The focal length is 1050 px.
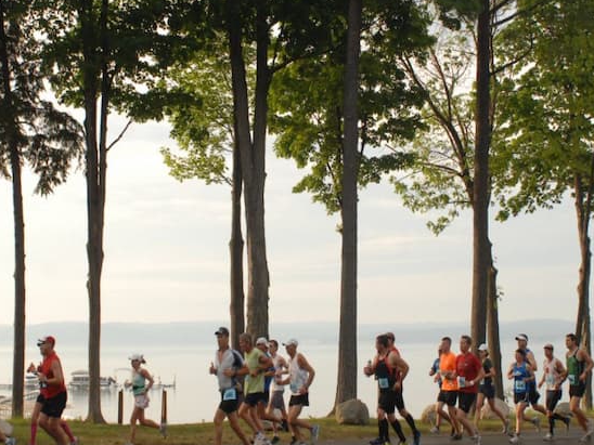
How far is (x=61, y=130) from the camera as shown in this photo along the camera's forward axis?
28435 millimetres

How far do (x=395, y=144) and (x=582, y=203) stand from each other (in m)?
8.62

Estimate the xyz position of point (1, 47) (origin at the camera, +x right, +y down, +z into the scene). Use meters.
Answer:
(-7.97, -4.74, 28.15)

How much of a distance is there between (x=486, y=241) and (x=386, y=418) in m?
11.5

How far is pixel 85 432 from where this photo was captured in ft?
72.1

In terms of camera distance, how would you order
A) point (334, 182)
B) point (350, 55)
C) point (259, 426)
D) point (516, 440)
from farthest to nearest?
point (334, 182), point (350, 55), point (516, 440), point (259, 426)

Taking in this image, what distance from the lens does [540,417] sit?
28.5 m

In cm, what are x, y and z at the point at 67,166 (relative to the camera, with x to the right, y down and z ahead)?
(-633, -156, 2883)

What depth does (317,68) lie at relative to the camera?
3019 centimetres

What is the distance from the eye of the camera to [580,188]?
36.5m

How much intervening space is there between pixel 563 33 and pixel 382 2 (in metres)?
6.61

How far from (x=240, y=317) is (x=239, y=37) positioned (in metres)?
9.53

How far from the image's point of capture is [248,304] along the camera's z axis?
2663 centimetres

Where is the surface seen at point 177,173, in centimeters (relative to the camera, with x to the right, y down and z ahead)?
(-428, -174, 3744)

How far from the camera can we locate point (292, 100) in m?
31.3

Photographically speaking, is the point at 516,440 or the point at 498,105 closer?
the point at 516,440

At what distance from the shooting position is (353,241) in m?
26.2

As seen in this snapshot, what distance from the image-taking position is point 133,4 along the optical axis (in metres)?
26.9

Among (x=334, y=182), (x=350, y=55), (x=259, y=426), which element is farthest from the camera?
(x=334, y=182)

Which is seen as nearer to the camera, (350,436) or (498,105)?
(350,436)

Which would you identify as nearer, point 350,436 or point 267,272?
point 350,436

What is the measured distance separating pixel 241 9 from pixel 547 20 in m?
10.0

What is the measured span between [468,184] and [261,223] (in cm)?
1157
